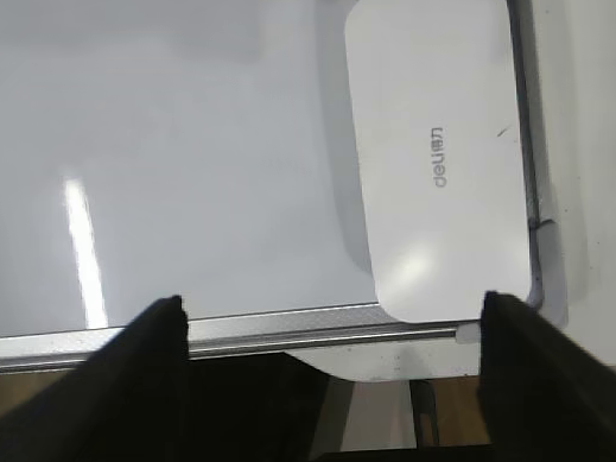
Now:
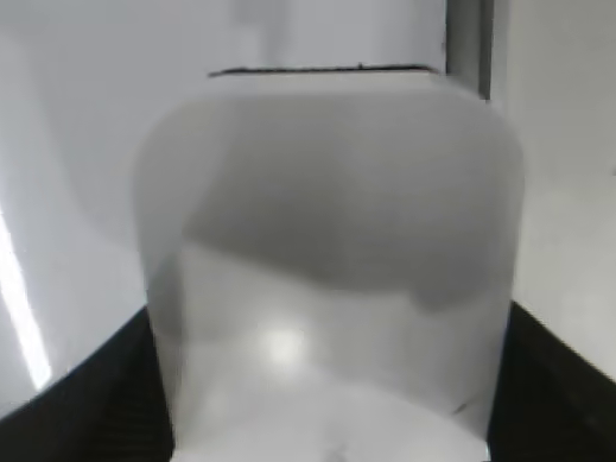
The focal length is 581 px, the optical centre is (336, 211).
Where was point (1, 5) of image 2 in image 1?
out of view
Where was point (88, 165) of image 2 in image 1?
out of view
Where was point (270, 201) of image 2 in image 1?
out of view
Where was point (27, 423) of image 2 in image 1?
on the gripper
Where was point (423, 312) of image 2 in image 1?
out of view
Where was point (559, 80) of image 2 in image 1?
out of view
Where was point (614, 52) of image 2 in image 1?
out of view
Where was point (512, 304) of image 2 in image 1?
on the gripper
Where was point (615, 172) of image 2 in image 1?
out of view
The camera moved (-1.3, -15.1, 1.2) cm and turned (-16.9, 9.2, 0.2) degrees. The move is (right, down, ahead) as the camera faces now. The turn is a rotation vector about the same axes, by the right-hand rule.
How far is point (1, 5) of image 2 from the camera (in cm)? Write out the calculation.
In image 1: out of view, so can't triangulate
Depth by eye ≈ 16.7 cm
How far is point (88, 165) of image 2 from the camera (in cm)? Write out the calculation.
In image 1: out of view, so can't triangulate
Depth by eye ≈ 19.0 cm
